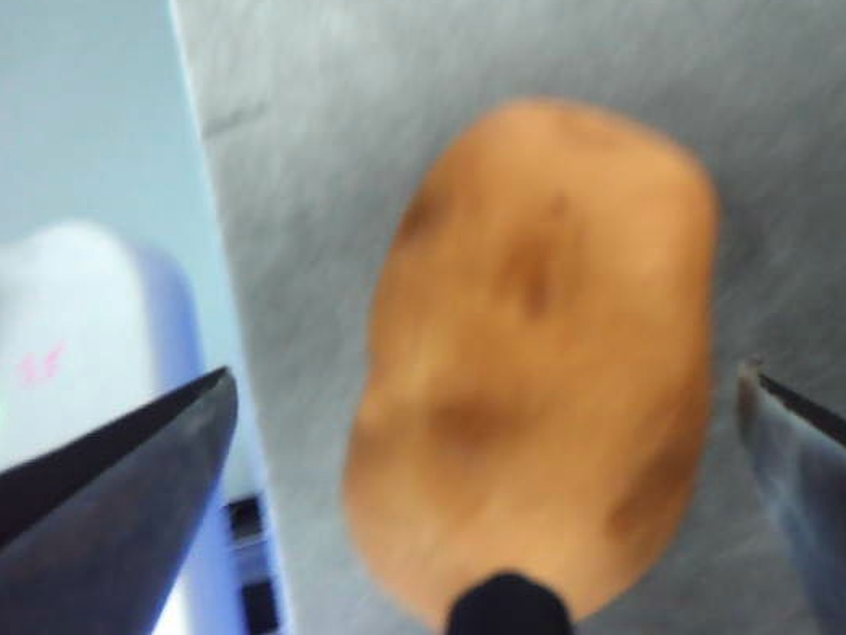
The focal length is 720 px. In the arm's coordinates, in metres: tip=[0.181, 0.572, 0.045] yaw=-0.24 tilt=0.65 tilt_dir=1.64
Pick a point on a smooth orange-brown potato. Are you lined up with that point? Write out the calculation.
Smooth orange-brown potato: pixel (527, 434)
Going straight down, the gripper lands at: (498, 386)
Offset right in the image: about 0.010 m
Offset up in the image: about -0.008 m
Image right, in the arm's axes = (cos(yaw), sin(yaw)) = (cos(-0.24), sin(-0.24)) = (0.971, -0.238)
Image up, in the arm's axes = (-sin(yaw), cos(yaw)) = (0.238, 0.971)
Move = offset right * image right + offset up * image up = 0.010 * (0.971, -0.238) + (-0.008) * (0.238, 0.971) = (0.008, -0.010) m
Goal = tip + move = (0.181, 0.572) + (0.008, -0.010) = (0.189, 0.562) m
Length of the move = sqrt(0.008^2 + (-0.010)^2) = 0.013 m
Lined up (within 0.02 m)? 0.013 < 0.02, so yes
